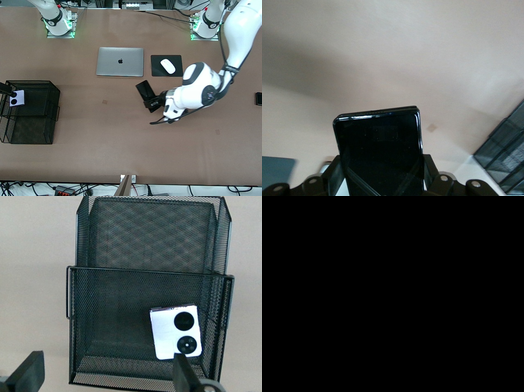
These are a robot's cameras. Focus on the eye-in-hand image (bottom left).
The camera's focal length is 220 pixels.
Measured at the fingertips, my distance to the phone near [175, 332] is 8.3 in.
